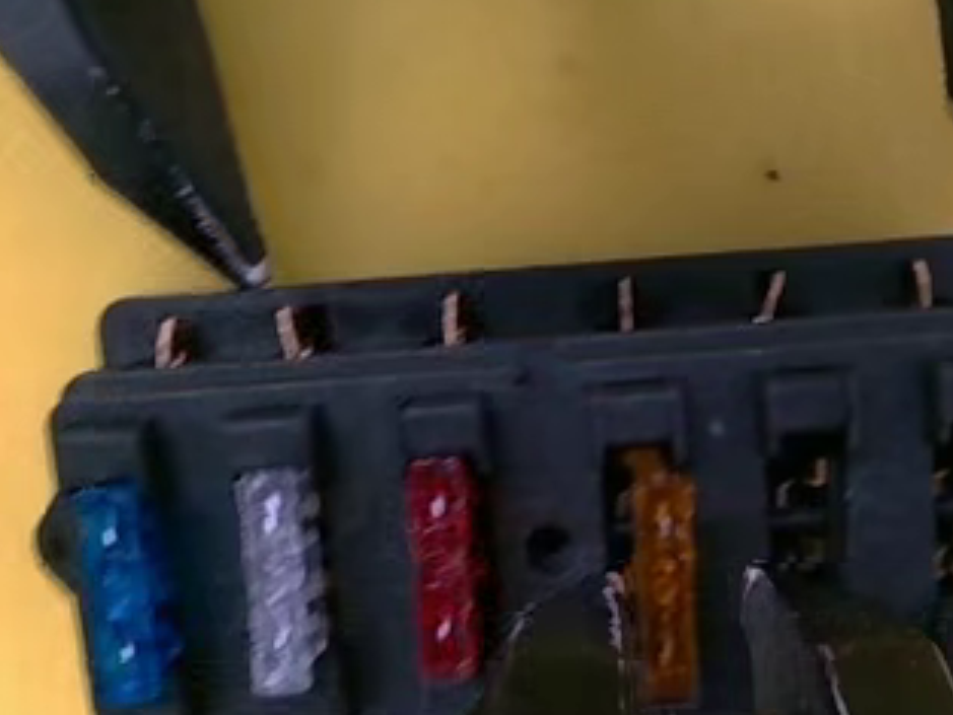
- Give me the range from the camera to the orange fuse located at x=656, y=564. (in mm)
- 108 millimeters.
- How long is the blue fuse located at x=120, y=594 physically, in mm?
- 21 millimeters.
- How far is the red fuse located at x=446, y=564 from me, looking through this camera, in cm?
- 10.7 centimeters.
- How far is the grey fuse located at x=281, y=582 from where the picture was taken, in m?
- 0.107 meters.
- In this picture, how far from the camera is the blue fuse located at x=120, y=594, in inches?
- 4.2 inches.
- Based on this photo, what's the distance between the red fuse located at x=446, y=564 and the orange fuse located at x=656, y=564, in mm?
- 19 millimeters.
